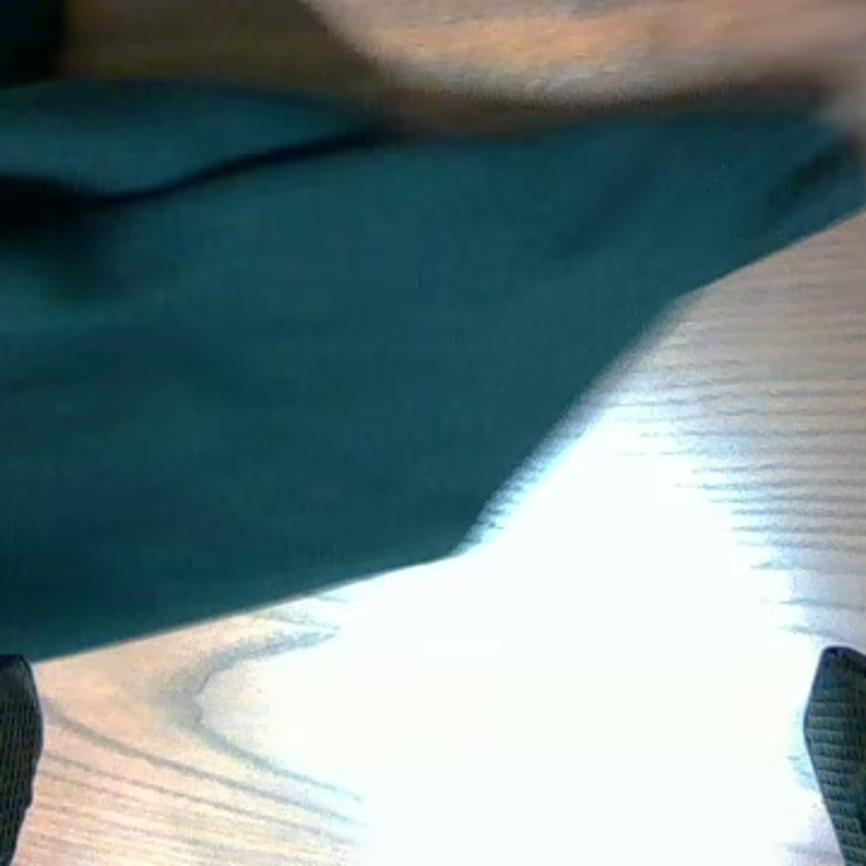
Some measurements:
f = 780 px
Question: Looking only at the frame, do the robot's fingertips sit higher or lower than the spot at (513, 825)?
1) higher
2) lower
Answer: 1) higher

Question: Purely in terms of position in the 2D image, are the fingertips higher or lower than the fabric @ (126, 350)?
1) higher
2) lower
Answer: 2) lower

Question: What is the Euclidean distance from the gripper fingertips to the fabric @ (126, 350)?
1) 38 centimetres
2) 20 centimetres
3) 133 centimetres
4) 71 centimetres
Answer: 2) 20 centimetres

